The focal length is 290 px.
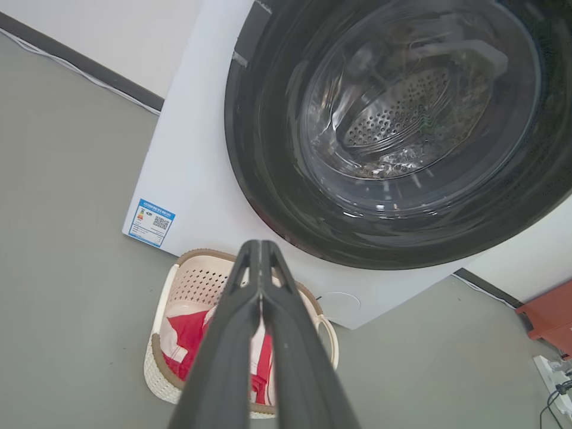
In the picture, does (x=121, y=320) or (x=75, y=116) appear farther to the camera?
(x=75, y=116)

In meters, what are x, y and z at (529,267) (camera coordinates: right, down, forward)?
(1.080, 0.234, 1.321)

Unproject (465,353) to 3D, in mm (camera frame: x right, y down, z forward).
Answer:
(625, 486, 1020)

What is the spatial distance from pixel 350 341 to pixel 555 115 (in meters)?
0.619

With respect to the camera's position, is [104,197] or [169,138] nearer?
[169,138]

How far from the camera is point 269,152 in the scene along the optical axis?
42.5 centimetres

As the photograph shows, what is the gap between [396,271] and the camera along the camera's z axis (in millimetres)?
615

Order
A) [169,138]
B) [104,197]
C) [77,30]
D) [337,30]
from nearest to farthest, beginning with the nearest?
[337,30], [169,138], [104,197], [77,30]

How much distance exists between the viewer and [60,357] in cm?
40.4

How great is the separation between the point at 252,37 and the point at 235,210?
0.277 metres

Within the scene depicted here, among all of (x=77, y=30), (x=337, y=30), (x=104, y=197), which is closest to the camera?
(x=337, y=30)

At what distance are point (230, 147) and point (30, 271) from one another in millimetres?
414

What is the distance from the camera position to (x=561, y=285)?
1.411 meters

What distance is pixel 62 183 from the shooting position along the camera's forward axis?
1.990 feet

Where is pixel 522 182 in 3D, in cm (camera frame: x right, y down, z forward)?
(34.9, -4.7, 44.7)

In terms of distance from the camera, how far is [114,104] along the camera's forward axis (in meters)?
0.896

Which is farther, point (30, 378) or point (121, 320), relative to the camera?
point (121, 320)

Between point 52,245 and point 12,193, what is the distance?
0.481ft

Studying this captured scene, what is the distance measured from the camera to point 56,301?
0.452 meters

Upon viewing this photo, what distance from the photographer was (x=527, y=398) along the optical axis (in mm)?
1040

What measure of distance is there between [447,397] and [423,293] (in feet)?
1.256

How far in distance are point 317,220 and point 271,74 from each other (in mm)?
239

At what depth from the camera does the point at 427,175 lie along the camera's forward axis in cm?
50.4
